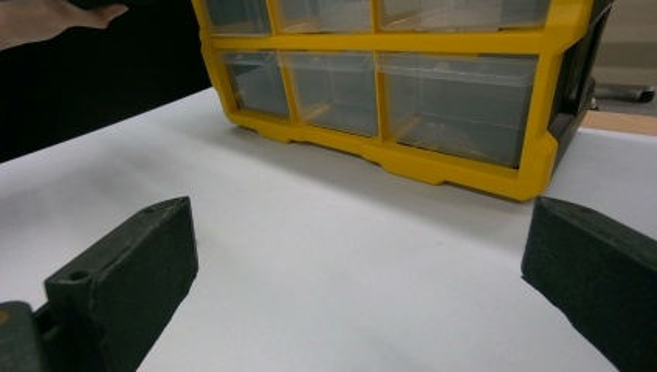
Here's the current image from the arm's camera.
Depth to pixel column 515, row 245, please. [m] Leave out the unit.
0.216

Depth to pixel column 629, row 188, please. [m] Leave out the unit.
0.251

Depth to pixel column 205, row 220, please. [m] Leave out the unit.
0.296

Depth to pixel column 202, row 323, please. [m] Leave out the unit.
0.201

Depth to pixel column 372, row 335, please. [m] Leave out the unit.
0.178

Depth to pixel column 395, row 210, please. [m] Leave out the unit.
0.268

